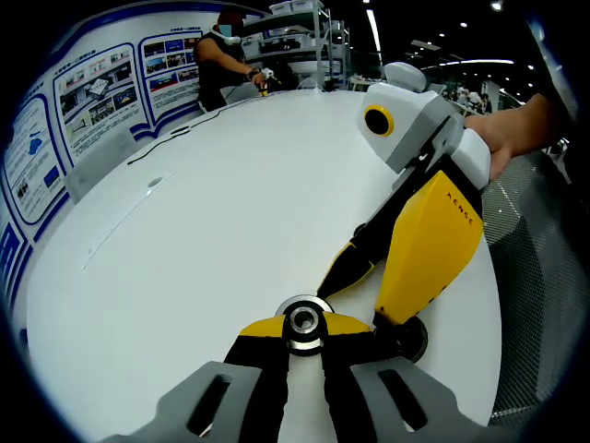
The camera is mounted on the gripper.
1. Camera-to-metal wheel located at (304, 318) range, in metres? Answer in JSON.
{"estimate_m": 0.127}
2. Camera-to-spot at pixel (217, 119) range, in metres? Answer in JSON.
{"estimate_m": 0.727}
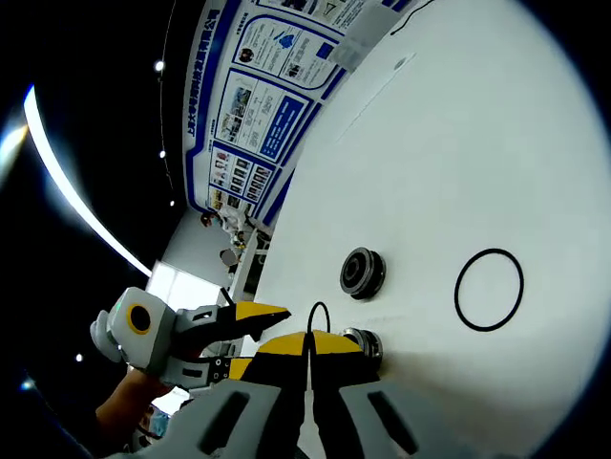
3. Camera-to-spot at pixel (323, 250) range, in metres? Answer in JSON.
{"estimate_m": 0.294}
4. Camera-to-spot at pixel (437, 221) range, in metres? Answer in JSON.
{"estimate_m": 0.124}
